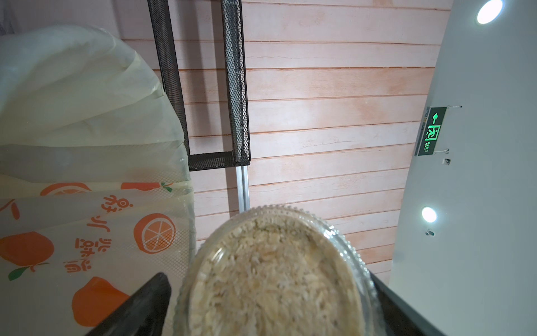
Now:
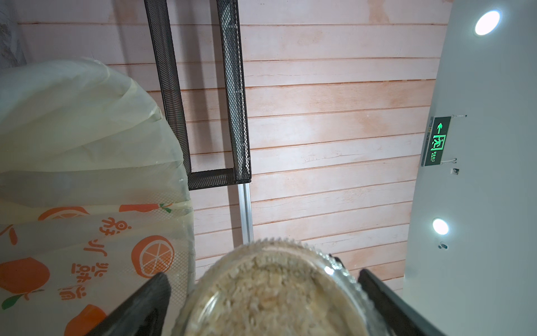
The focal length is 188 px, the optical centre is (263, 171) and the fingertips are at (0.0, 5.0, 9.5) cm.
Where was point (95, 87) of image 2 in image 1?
[101, 57]
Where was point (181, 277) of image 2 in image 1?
[183, 253]
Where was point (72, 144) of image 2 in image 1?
[73, 118]
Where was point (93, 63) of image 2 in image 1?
[99, 31]
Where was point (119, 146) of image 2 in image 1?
[120, 123]
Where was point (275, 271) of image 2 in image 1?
[274, 231]
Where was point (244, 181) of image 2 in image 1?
[242, 163]
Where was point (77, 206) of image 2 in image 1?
[79, 183]
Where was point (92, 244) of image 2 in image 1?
[95, 220]
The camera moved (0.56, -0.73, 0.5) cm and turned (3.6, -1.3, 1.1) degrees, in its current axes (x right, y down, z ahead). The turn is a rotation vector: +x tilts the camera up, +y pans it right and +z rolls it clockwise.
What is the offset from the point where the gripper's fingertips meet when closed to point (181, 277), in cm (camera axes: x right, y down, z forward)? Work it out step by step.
In image 1: (183, 253)
Lens distortion: small
With the camera's turn undone = (183, 253) rotated by (-3.6, 1.3, -1.1) degrees = (187, 268)
Shift in y = 268 - 277 = -9 px, too small to triangulate
Estimated depth ≈ 23.8 cm
Right of the camera ≈ -10.4 cm
Down from the camera ≈ 12.5 cm
Offset = (right, down, depth) - fingertips = (-10.4, 12.5, 23.8) - (0.0, 5.0, 9.5) = (-10.4, 7.5, 14.3) cm
If I closed now, would that point be between the fingertips? no
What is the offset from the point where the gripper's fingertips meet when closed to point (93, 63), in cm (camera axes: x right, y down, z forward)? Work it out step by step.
In image 1: (99, 31)
Lens distortion: small
With the camera's turn undone = (99, 31) rotated by (-3.6, 1.3, -1.1) degrees = (111, 54)
Shift in x = 111 - 93 = 18 px
Pixels from centre = 111 - 263 = -152 px
Depth = (focal length × move right - pixels from centre × move ahead) / shift = (188 × 0.56 - (-152) × 0.5) / 18 = (105.28 - (-76)) / 18 = 181.28 / 18 = 10.1 cm
Right of the camera ≈ -9.2 cm
Down from the camera ≈ -5.5 cm
Offset = (right, down, depth) - fingertips = (-9.2, -5.5, 10.1) - (0.0, 5.0, 9.5) = (-9.2, -10.5, 0.6) cm
If I closed now, would that point be between the fingertips? no
